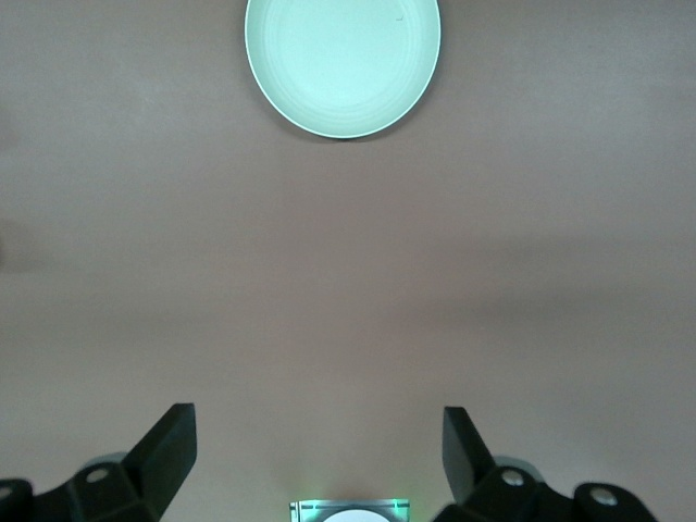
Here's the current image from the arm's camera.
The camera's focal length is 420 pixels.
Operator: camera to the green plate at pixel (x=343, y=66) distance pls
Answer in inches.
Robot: It's roughly 20.1 inches from the lens.
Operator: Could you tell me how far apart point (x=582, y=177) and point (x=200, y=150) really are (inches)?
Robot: My estimate is 19.6 inches.
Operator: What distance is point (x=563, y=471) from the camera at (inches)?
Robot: The depth is 26.2 inches.
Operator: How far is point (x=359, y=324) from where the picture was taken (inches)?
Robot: It's 23.6 inches away.
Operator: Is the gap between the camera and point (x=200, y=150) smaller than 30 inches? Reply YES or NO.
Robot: YES
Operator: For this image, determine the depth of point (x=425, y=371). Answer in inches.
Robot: It's roughly 24.4 inches from the lens.
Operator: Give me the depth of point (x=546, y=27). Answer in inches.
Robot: The camera is 19.8 inches from point (x=546, y=27).
